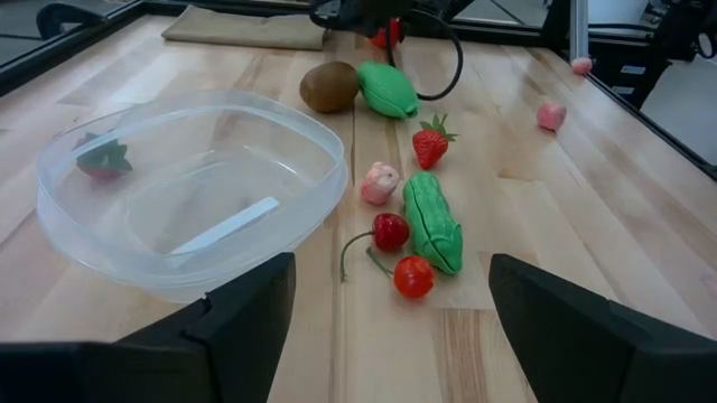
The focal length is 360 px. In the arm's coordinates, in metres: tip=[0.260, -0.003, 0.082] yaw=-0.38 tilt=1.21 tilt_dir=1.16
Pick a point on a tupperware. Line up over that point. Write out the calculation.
Tupperware: pixel (192, 184)
Where the gripper would land: (367, 393)
Gap right in the image ≈ -0.133 m
Gap up in the image ≈ 0.148 m
Image right, in the arm's axes = (cos(yaw), sin(yaw)) = (cos(-0.38), sin(-0.38)) = (0.929, -0.371)
Image up, in the arm's axes = (-sin(yaw), cos(yaw)) = (0.371, 0.929)
Move = gap right · image right + gap up · image up = -0.133 · (0.929, -0.371) + 0.148 · (0.371, 0.929) = (-0.069, 0.187) m
New position = tip + move = (0.260, -0.003) + (-0.069, 0.187) = (0.191, 0.184) m
Length of the move = √((-0.069)² + 0.187²) = 0.199 m
Lined up before the move (within 0.02 m)? 0.199 ≥ 0.02, so no
